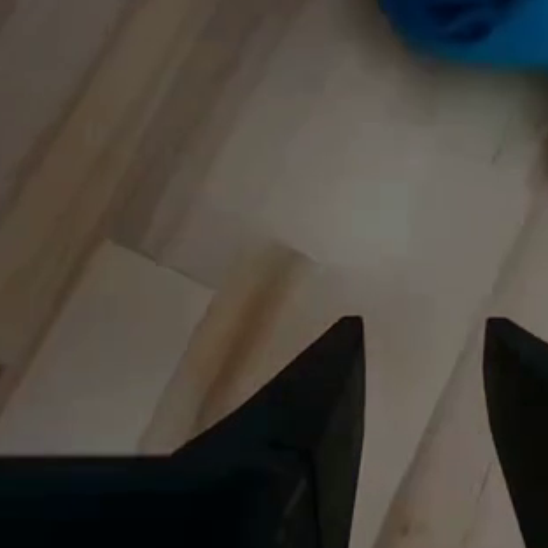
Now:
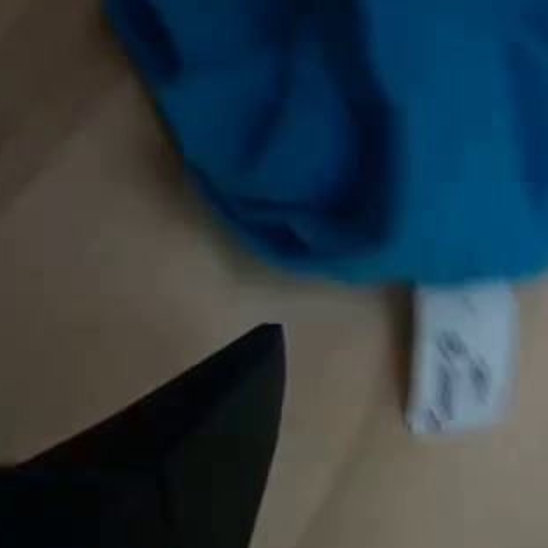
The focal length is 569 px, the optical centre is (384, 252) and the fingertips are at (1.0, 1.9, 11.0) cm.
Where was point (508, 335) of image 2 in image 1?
out of view
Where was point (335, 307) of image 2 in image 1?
[506, 107]
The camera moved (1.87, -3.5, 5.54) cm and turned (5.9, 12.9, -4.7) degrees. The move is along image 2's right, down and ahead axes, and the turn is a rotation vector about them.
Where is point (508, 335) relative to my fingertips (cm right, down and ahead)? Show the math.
Match in image 1: out of view, so can't triangulate
Estimated depth ≈ 19.4 cm
Right of the camera = (x - centre x) × depth / focal length = (508 - 384) × 19.4 / 569 = 4.2 cm
Down from the camera = (y - centre y) × depth / focal length = (335 - 252) × 19.4 / 569 = 2.8 cm
From the fingertips = (right, down, depth) - fingertips = (4.2, 2.8, 19.4) - (1.0, 1.9, 11.0) = (3.2, 0.9, 8.4) cm
Between the fingers? no
